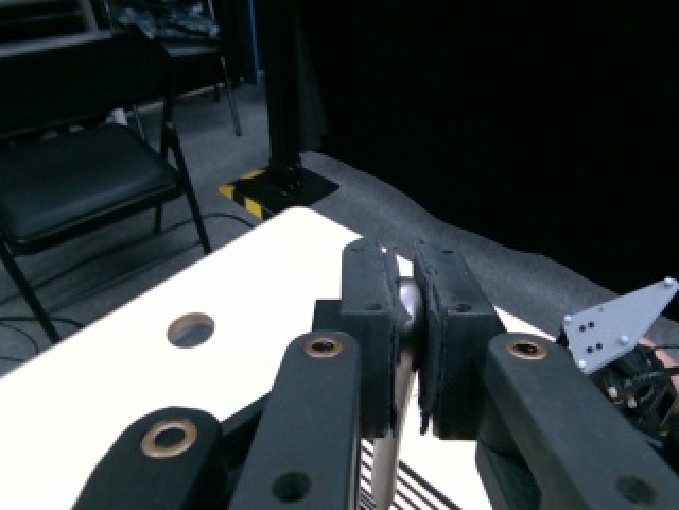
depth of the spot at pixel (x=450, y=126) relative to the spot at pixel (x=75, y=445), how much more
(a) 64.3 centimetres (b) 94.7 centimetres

(b) 94.7 centimetres

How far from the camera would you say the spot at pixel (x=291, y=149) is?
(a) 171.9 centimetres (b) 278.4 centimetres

(a) 171.9 centimetres

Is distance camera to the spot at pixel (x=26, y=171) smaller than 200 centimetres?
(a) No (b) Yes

(b) Yes

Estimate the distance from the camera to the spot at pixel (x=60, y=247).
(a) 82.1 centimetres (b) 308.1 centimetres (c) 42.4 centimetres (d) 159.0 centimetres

(d) 159.0 centimetres

